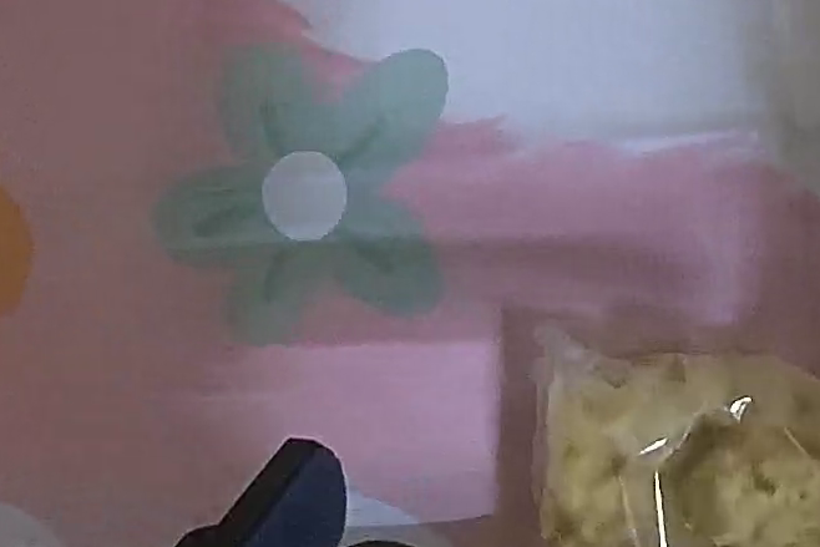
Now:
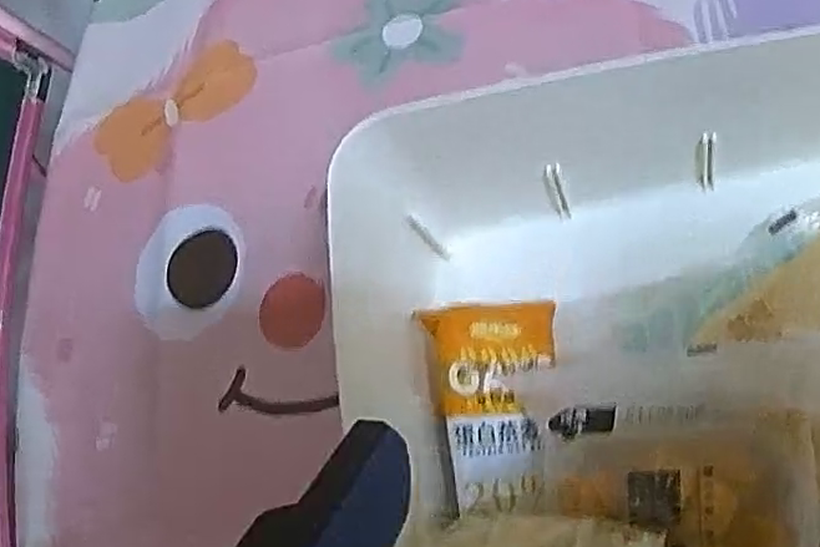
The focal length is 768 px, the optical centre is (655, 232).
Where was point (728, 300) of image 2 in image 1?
out of view
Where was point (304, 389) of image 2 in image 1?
out of view
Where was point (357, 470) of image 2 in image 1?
on the gripper
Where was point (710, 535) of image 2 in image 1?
out of view
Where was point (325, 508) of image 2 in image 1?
on the gripper
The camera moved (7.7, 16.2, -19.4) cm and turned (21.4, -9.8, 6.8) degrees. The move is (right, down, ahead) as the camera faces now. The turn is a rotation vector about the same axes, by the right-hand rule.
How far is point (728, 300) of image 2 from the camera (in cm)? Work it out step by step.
Match in image 1: out of view, so can't triangulate
Depth ≈ 27.9 cm
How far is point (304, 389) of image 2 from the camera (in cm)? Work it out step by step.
Match in image 1: out of view, so can't triangulate
Depth ≈ 28.8 cm
